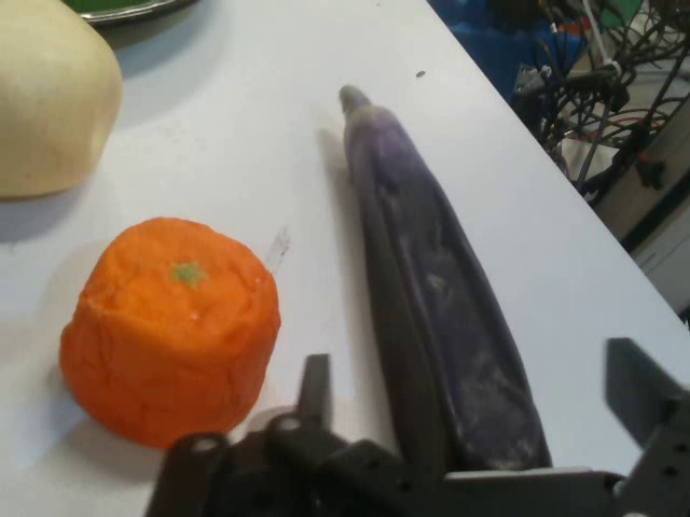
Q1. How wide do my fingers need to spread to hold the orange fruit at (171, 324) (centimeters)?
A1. 5.8 centimeters.

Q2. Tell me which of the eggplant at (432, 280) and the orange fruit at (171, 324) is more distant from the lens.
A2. The eggplant.

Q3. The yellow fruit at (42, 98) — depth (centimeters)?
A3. 20.2 centimeters.

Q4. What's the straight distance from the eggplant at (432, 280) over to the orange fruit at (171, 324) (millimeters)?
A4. 109 millimeters.

